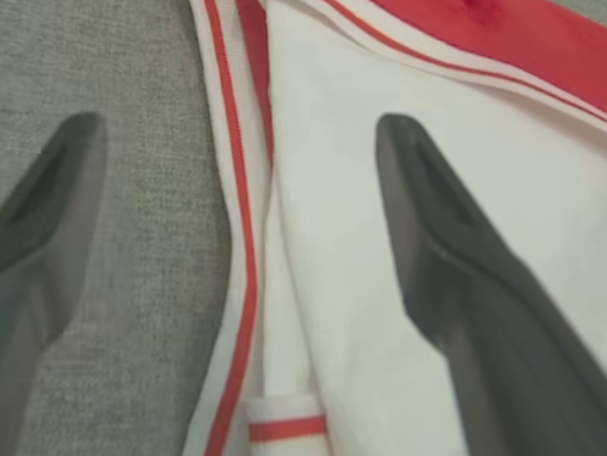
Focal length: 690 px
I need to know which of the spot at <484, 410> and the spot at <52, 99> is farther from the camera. Of the spot at <484, 410> and the spot at <52, 99>, the one with the larger depth is the spot at <52, 99>.
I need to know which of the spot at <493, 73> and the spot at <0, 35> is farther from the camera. Of the spot at <493, 73> and the spot at <0, 35>, the one with the larger depth is the spot at <493, 73>.
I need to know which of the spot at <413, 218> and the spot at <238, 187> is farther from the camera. Of the spot at <413, 218> and the spot at <238, 187>, the one with the larger depth is the spot at <238, 187>.
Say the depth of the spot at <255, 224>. Measured from the camera, the spot at <255, 224> is 0.167m away.
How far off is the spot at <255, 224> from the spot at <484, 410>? The distance of the spot at <484, 410> from the spot at <255, 224> is about 0.096m.
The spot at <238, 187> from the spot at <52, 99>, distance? Measured point to point, the spot at <238, 187> and the spot at <52, 99> are 0.051m apart.
